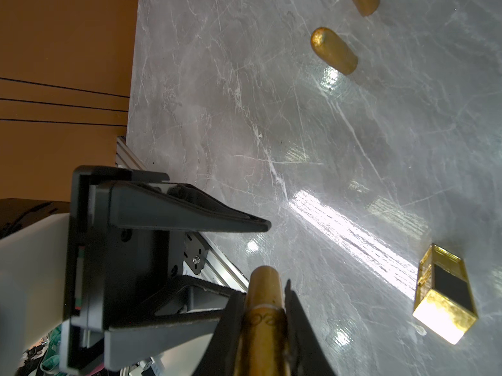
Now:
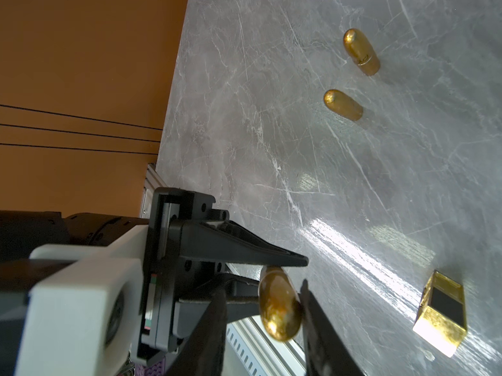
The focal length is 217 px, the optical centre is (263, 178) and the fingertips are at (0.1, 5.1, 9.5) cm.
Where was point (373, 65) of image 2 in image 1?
out of view
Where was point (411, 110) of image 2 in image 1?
[415, 58]
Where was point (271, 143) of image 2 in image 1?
[250, 107]
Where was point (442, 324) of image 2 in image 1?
[449, 309]
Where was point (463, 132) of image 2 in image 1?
[477, 82]
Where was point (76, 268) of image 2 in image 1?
out of view
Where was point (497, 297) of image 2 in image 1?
[500, 270]
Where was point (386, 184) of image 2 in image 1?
[382, 149]
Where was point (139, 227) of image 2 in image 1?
[55, 217]
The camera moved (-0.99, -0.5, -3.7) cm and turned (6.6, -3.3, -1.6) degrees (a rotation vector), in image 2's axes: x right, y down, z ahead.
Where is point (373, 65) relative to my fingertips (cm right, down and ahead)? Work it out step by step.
Same point in image 1: out of view, so can't triangulate
Depth ≈ 22.6 cm
Right of the camera ≈ 11.5 cm
Down from the camera ≈ -11.1 cm
Offset = (right, down, depth) - fingertips = (11.5, -11.1, 22.6) - (0.1, 5.1, 9.5) = (11.4, -16.2, 13.1) cm
Between the fingers? no
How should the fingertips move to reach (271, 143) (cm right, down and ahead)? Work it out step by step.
Same point in image 1: (250, 107)
Lens distortion: small, but non-square pixels can throw off triangulation
Depth ≈ 34.0 cm
Right of the camera ≈ 1.1 cm
Down from the camera ≈ -5.2 cm
Offset = (right, down, depth) - fingertips = (1.1, -5.2, 34.0) - (0.1, 5.1, 9.5) = (1.0, -10.3, 24.5) cm
Between the fingers? no
